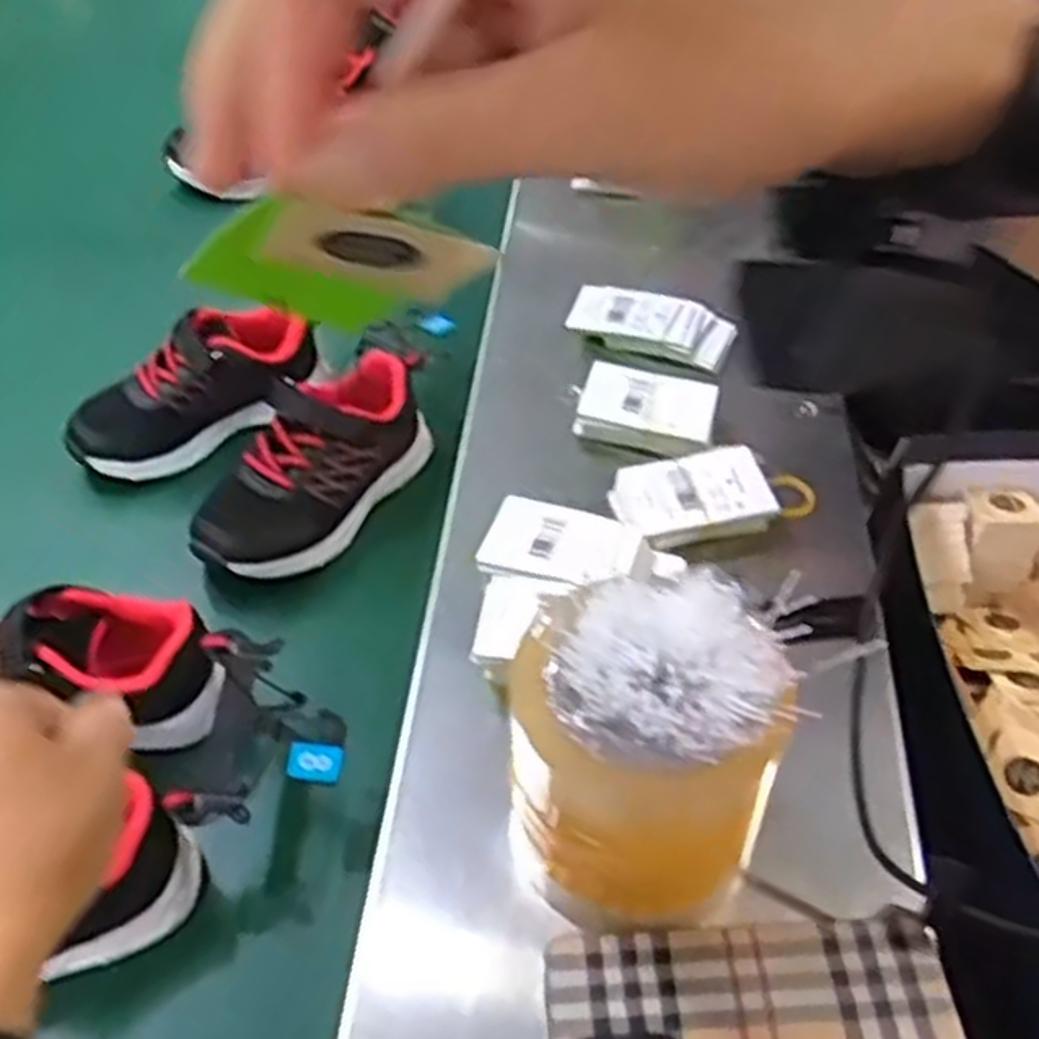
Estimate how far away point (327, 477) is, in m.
0.599
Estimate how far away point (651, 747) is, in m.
0.383
